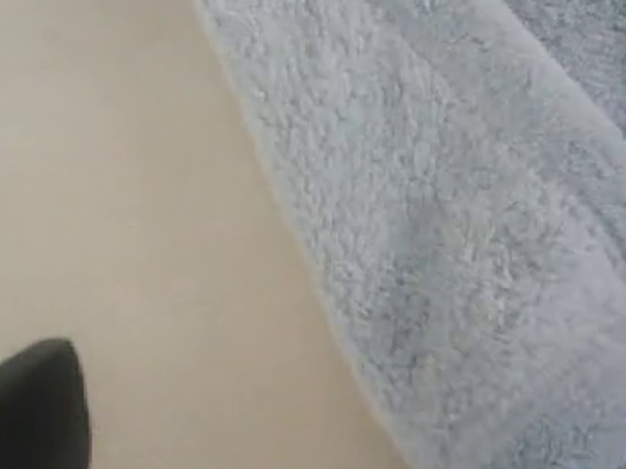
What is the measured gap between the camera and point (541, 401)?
0.597 feet

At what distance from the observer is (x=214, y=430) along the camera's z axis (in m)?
0.214

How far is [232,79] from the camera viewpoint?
0.738ft

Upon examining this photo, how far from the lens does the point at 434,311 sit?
0.644ft

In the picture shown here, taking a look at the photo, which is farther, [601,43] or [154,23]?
[154,23]

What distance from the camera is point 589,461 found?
0.577 ft

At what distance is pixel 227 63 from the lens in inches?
8.92

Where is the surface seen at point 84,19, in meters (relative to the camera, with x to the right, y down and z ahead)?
(-0.064, -0.061, 0.244)

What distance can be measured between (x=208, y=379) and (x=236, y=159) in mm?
57

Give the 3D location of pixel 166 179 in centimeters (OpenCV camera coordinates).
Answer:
(-3.9, -1.5, 22.9)

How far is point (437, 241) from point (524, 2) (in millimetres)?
63

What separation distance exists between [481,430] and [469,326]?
0.023 m

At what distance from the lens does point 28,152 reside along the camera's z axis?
244mm

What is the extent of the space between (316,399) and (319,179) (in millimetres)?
54

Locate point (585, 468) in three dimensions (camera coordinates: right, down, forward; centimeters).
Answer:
(5.8, 5.0, 17.6)

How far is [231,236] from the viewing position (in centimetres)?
22.0

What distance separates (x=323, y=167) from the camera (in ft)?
0.693

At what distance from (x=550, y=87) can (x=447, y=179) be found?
33mm

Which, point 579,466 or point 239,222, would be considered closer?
point 579,466

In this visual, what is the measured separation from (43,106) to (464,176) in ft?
0.403

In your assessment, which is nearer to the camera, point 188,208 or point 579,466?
point 579,466
